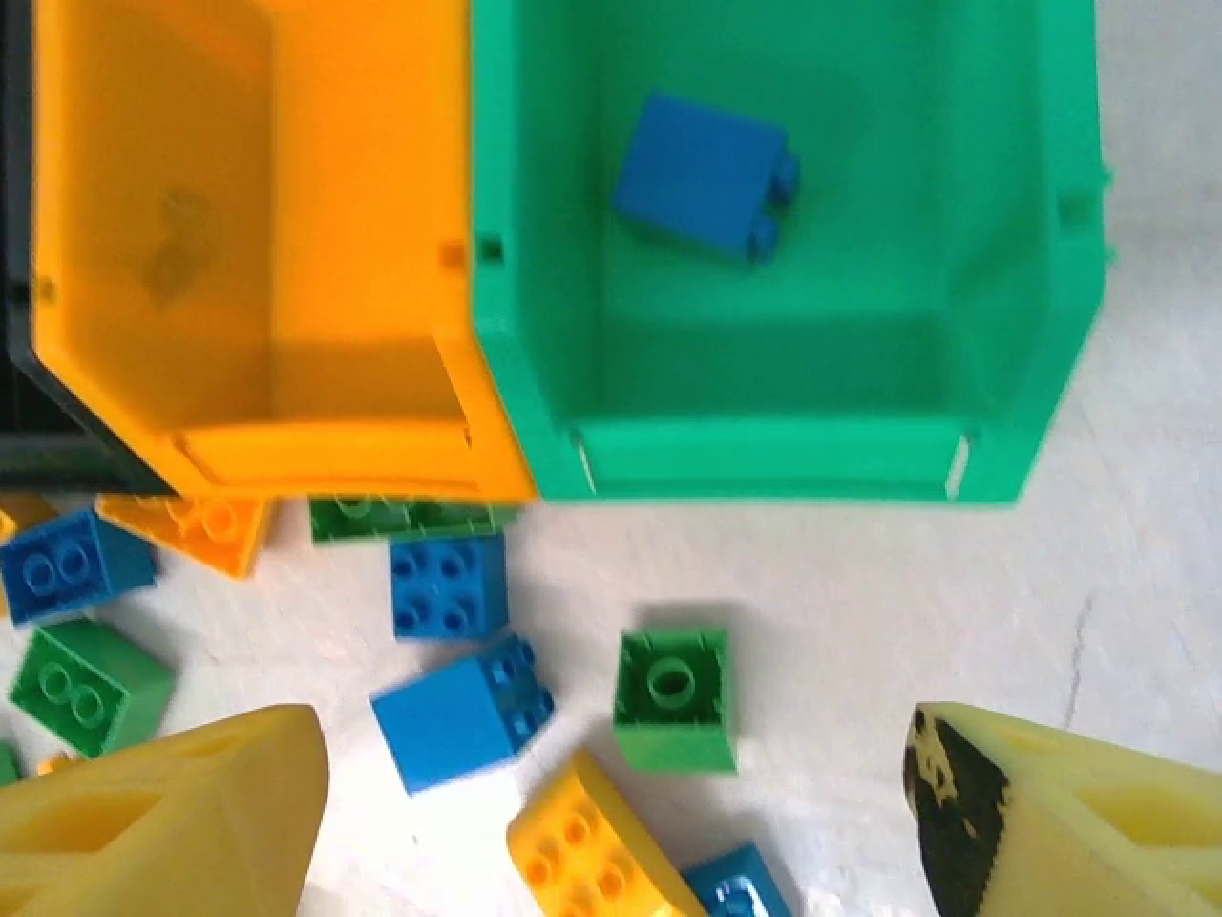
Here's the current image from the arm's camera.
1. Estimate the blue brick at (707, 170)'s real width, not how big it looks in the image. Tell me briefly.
About 0.03 metres across.
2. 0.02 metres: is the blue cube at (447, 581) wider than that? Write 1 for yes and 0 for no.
1
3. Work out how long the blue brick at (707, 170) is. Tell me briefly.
I'd guess 0.05 metres.
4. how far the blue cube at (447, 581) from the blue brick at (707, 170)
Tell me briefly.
Just about 0.14 metres.
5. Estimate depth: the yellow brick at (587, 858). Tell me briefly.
Roughly 0.21 metres.
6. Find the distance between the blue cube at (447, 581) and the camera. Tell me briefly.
The depth is 0.23 metres.
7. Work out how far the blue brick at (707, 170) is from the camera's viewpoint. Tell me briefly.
Somewhere near 0.19 metres.
